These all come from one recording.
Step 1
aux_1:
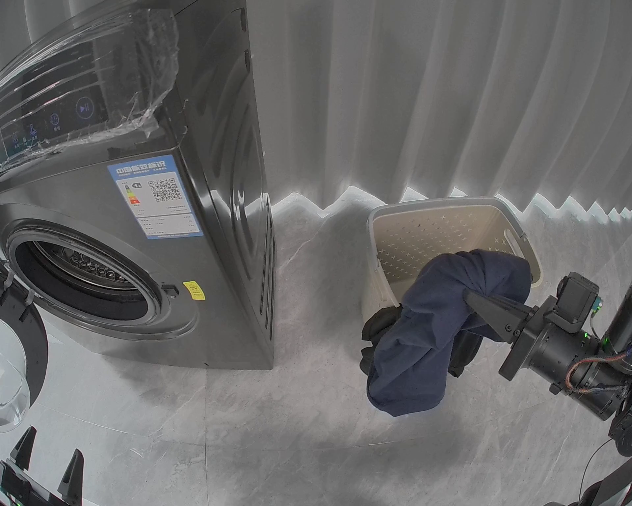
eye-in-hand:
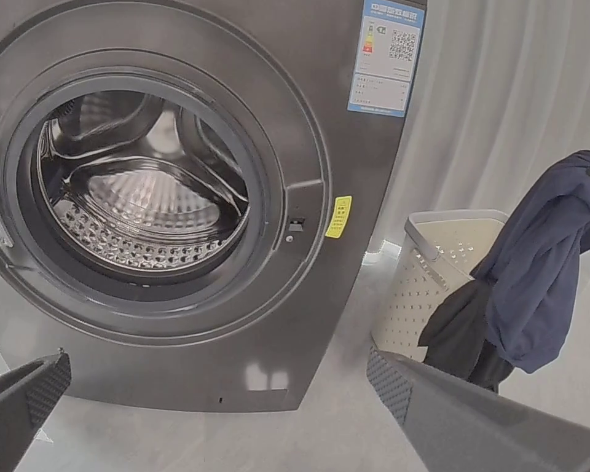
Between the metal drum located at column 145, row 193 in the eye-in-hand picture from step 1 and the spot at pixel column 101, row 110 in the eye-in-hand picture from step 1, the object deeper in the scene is the metal drum located at column 145, row 193 in the eye-in-hand picture from step 1.
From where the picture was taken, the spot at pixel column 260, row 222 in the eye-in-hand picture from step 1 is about 359 millimeters away.
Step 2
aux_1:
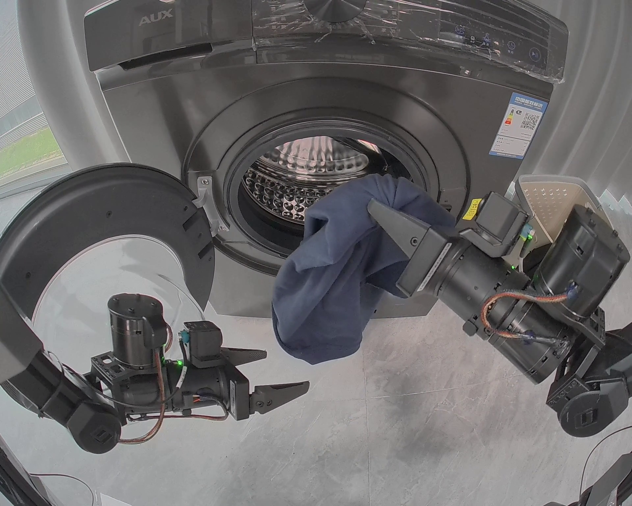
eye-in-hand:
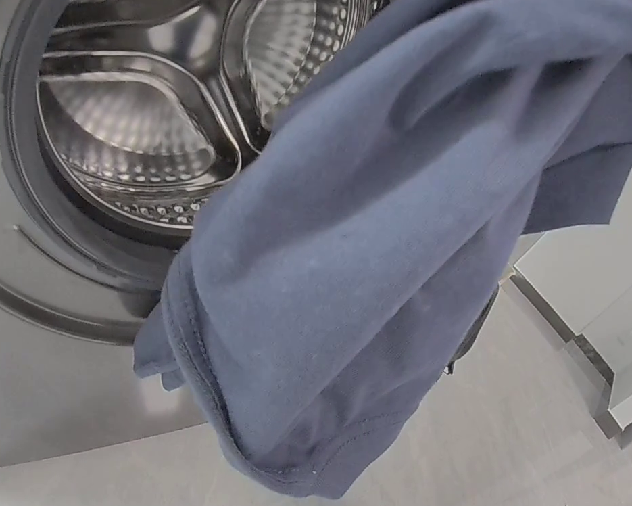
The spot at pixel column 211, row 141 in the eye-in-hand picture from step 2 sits 557 millimeters from the camera.
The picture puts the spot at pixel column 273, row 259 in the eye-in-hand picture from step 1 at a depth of 395 millimeters.
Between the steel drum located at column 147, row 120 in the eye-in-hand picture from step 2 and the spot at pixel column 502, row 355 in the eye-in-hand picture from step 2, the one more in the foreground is the steel drum located at column 147, row 120 in the eye-in-hand picture from step 2.
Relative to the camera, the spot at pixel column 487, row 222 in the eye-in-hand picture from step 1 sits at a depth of 836 millimeters.
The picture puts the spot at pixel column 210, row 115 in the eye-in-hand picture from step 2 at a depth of 522 millimeters.
